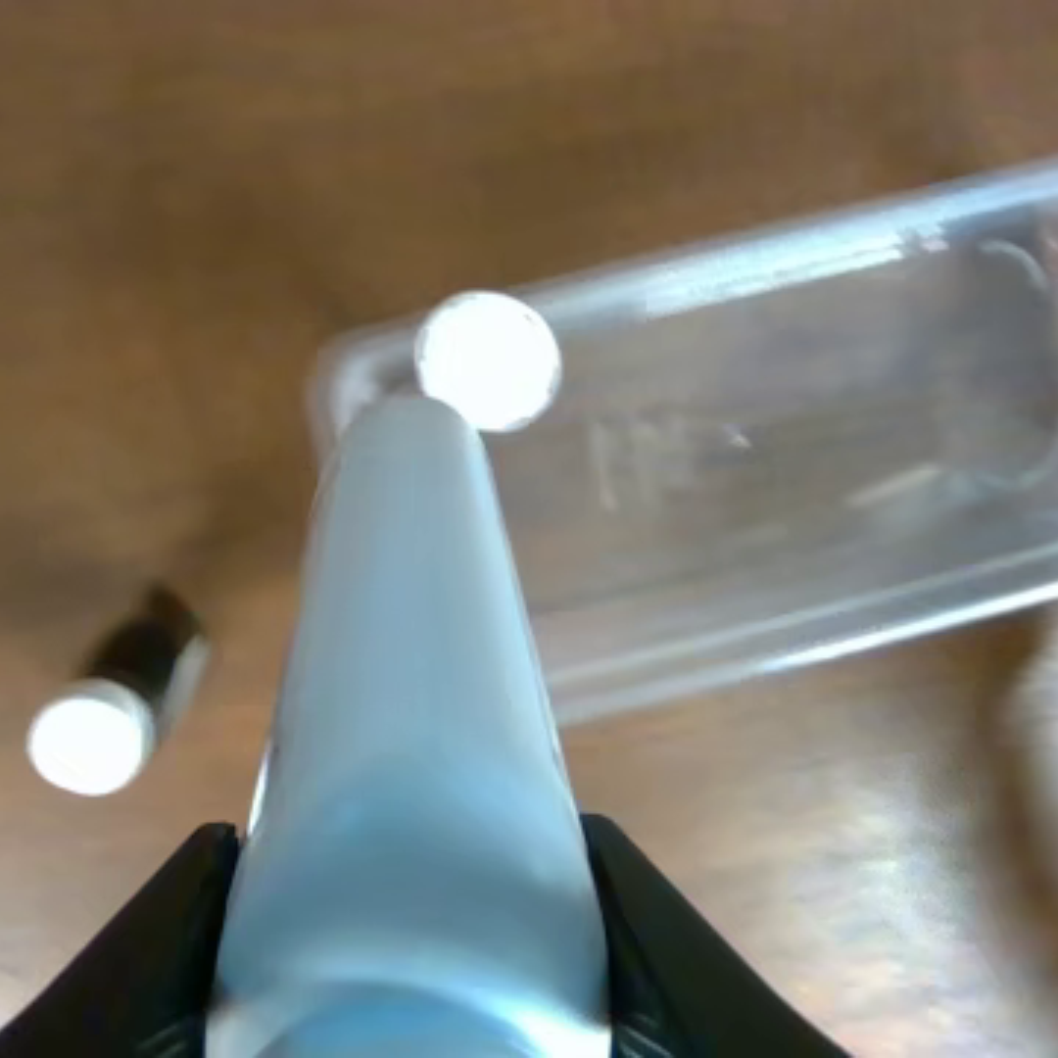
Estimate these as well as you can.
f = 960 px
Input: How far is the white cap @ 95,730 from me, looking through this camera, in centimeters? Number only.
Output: 28.0
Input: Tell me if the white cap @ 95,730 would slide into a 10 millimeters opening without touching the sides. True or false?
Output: false
